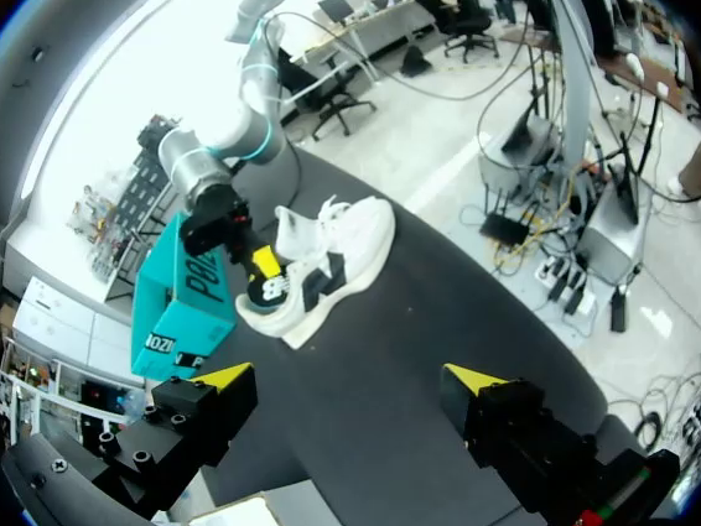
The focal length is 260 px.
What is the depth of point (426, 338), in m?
0.327
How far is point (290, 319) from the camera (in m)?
0.372
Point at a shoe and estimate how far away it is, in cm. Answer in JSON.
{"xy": [337, 250], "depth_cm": 37.2}
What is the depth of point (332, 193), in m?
0.555
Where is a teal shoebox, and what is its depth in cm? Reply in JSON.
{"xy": [182, 308], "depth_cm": 42.0}
